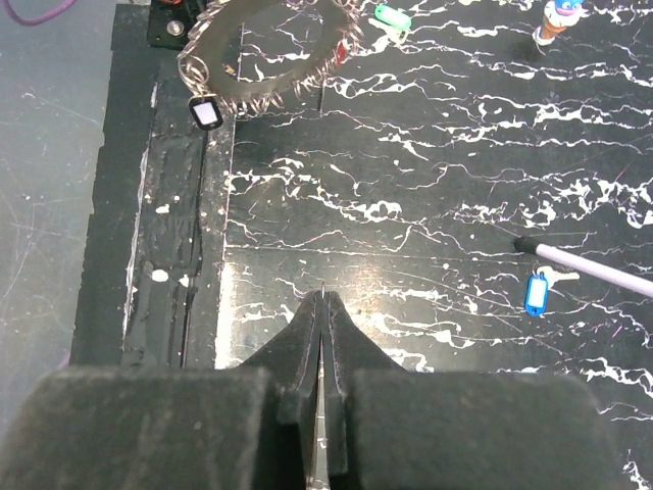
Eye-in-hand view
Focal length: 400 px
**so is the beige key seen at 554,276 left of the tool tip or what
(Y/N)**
N

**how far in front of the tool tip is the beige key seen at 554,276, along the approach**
~200 millimeters

